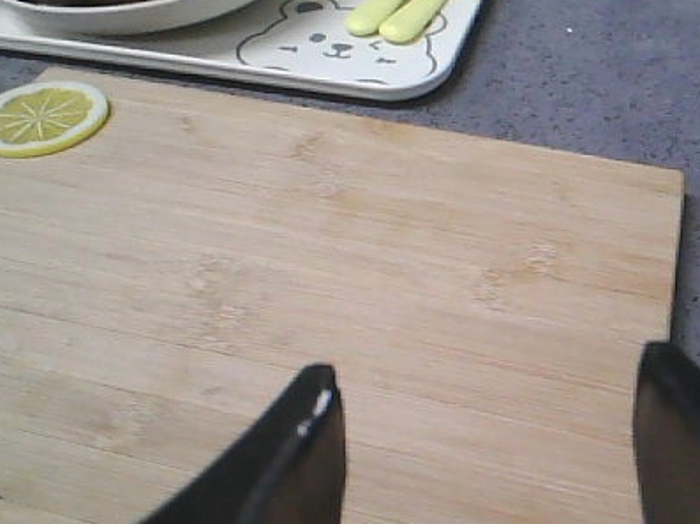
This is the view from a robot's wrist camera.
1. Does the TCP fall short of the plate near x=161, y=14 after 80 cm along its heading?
No
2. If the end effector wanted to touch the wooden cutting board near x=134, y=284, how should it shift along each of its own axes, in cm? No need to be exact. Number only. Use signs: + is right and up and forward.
(-14, -8, 20)
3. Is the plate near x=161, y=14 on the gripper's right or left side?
left
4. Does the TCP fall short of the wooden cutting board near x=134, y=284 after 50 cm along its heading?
No
